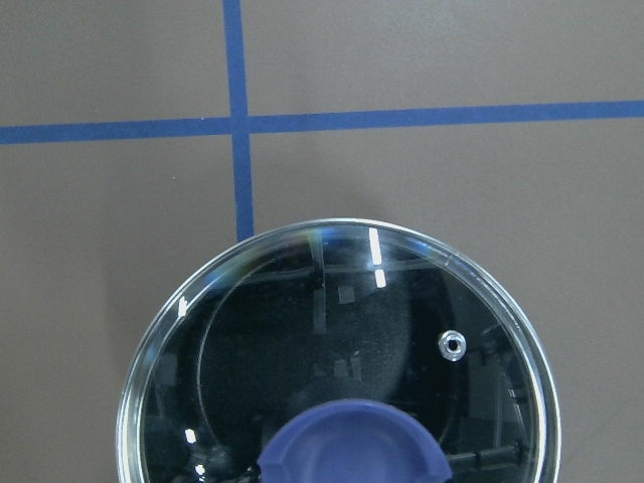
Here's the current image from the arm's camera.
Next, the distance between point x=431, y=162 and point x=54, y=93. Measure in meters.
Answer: Approx. 0.223 m
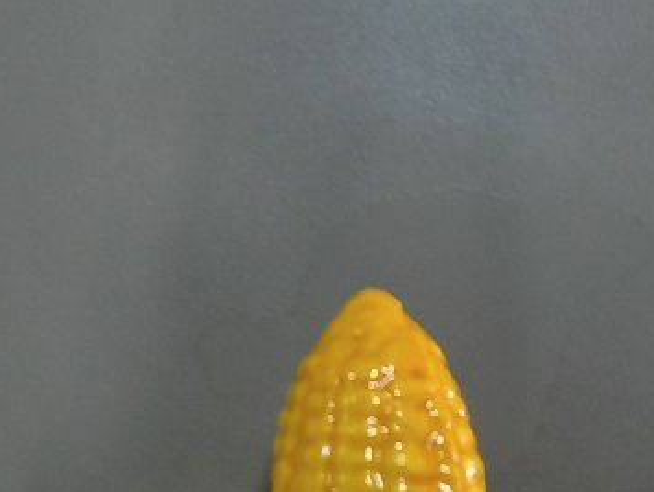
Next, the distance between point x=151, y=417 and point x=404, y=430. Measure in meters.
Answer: Approx. 0.070 m
